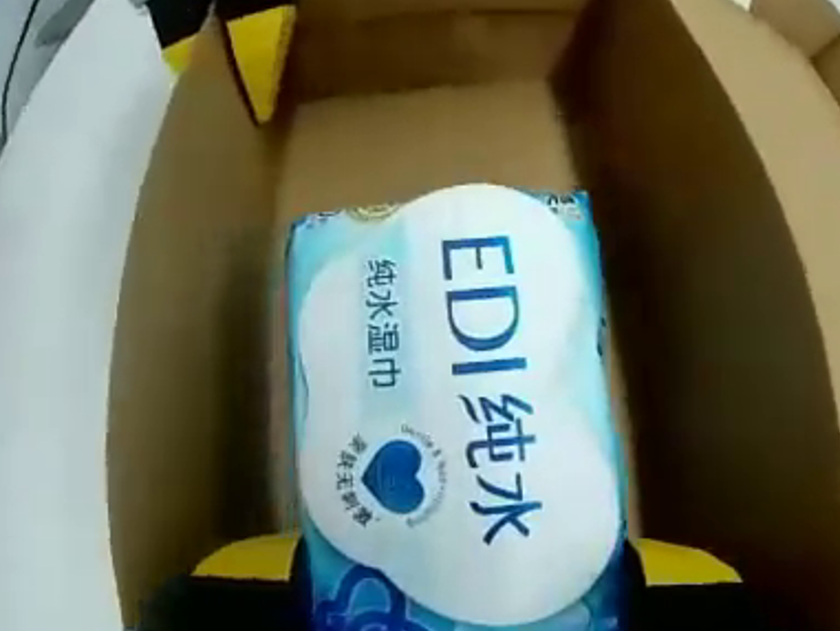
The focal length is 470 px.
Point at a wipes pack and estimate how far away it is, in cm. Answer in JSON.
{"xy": [457, 460], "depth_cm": 9.9}
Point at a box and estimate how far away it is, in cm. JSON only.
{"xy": [810, 380], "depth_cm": 8.3}
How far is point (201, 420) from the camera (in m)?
0.114
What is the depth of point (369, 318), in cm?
10.9
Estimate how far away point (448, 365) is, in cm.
10.5
